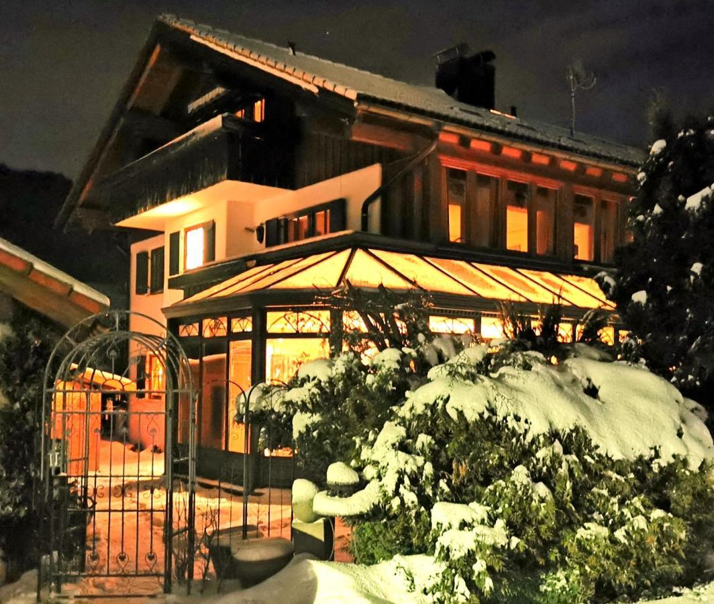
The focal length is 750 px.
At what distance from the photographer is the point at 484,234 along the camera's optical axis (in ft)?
48.0

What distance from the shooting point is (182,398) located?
1620 cm

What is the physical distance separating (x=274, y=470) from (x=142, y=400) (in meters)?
8.02

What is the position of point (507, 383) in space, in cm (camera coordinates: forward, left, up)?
(581, -117, -63)

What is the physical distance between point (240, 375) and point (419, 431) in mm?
9068

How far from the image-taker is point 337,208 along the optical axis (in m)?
14.2

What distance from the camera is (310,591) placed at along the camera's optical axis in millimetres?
5406

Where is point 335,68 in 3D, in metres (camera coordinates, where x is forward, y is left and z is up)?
(16.20, 0.47, 5.05)

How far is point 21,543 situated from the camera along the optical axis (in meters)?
7.34

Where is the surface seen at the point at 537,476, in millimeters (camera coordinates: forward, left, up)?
(5465, -1315, -1271)

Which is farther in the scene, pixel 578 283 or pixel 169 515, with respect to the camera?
pixel 578 283

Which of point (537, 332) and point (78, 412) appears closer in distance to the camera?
point (78, 412)

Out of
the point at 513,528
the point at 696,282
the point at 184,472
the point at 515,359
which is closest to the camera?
the point at 513,528

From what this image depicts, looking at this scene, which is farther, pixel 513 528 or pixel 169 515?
pixel 169 515

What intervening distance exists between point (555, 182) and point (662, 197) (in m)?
7.33

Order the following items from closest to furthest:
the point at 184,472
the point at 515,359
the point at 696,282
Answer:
the point at 515,359
the point at 696,282
the point at 184,472

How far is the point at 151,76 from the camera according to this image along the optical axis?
17859 millimetres

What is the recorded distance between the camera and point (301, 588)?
5.48m

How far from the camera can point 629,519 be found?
550 centimetres

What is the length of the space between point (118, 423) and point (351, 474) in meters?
17.4

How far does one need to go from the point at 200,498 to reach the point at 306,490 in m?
6.16

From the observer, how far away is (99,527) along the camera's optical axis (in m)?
9.89

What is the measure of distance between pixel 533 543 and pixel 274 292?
7.68 metres
